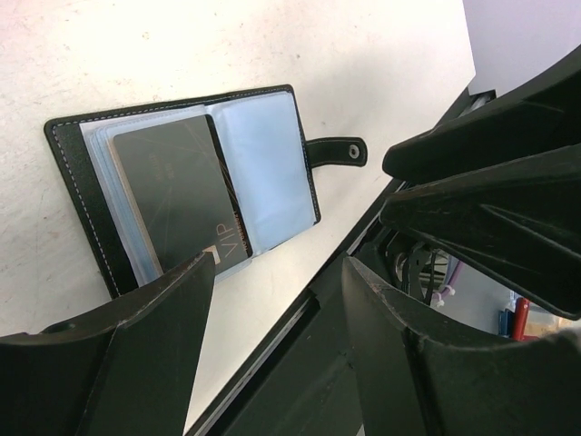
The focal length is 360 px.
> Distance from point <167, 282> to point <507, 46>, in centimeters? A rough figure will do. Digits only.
61
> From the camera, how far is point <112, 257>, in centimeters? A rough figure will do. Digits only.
17
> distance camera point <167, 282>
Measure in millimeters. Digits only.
109
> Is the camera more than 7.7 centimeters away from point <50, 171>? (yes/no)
Yes
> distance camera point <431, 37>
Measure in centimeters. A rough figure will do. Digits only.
42
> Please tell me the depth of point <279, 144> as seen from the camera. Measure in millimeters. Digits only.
242
